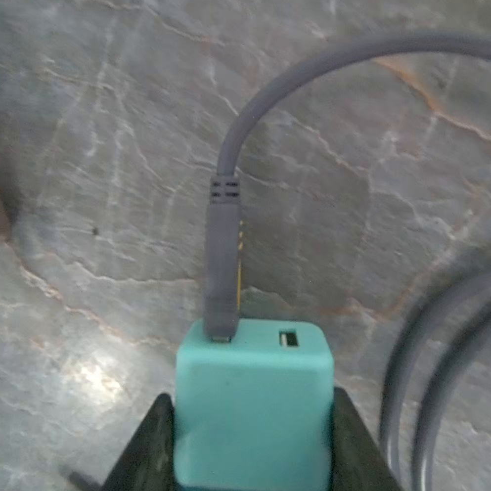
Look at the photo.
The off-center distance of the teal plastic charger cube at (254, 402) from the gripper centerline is 0.2 centimeters to the right.
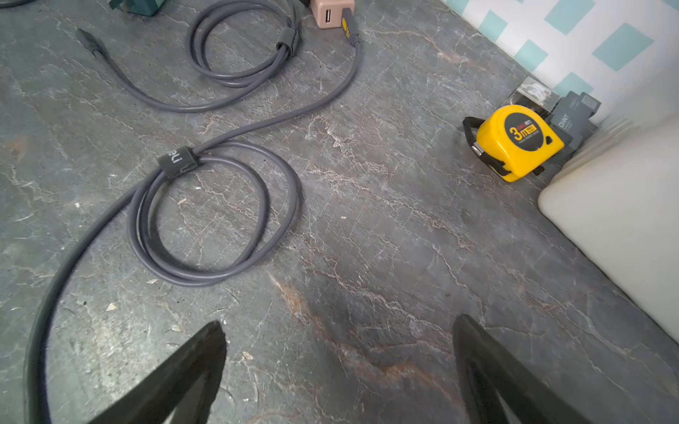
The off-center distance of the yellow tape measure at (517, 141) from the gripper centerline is 14.6 centimeters to the right.
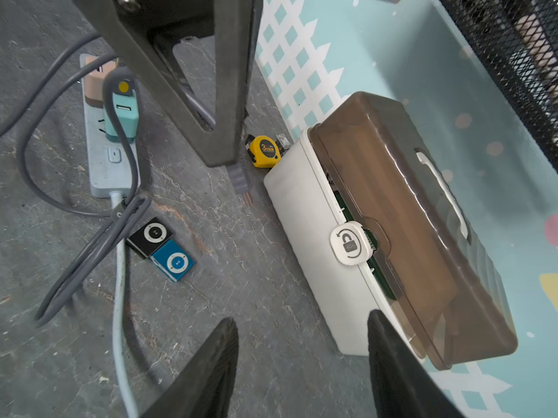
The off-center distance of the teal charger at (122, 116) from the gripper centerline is 18.4 centimeters to the left.
